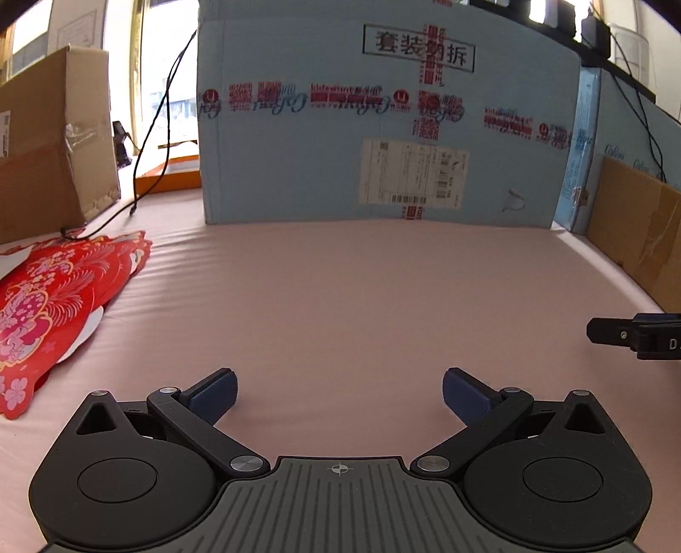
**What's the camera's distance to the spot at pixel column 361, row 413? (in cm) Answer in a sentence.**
The depth is 15.0 centimeters.

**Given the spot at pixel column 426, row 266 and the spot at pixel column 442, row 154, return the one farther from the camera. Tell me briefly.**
The spot at pixel column 442, row 154, by depth.

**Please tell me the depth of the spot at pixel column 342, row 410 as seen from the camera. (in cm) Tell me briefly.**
Depth: 15.0 centimeters.

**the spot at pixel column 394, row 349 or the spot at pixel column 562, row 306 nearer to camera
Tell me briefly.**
Going with the spot at pixel column 394, row 349.

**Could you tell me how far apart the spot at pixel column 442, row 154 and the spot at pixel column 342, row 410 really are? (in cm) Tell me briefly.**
About 30.1 centimeters.

